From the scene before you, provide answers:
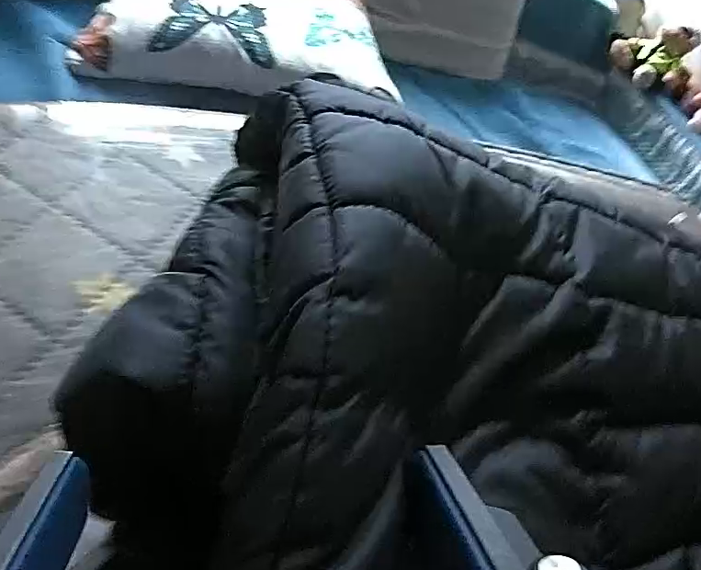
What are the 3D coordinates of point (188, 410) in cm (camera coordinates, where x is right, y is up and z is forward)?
(-2.9, -2.3, 10.0)

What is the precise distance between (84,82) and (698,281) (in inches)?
32.04

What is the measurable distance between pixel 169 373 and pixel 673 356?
156 mm

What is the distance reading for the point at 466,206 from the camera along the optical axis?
0.494 feet

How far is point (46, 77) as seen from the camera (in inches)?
28.25

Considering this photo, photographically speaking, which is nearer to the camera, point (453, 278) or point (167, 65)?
point (453, 278)

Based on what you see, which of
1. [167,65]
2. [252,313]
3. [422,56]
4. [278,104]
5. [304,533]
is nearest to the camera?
[304,533]

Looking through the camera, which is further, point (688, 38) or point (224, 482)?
point (688, 38)

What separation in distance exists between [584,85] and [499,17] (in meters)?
0.580

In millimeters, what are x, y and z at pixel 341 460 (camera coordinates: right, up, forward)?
(-1, -31, 100)

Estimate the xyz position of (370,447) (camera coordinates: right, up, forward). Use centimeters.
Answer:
(0.4, -3.0, 10.5)

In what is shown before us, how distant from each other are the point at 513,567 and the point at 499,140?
4.297 ft

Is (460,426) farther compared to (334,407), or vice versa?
(460,426)

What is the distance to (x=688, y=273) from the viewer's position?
0.622 ft

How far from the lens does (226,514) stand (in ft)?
0.322

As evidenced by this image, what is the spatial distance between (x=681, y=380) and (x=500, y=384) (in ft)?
0.241

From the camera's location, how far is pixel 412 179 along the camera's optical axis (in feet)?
0.457

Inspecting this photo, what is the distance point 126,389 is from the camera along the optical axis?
0.323 feet

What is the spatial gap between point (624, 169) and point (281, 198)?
5.617 ft

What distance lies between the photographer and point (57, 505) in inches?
3.22

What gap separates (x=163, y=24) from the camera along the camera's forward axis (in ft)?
2.576

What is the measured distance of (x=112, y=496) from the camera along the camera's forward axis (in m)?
0.110

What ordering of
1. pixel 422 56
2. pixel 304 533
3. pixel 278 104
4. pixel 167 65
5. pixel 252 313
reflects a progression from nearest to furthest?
pixel 304 533 → pixel 252 313 → pixel 278 104 → pixel 167 65 → pixel 422 56
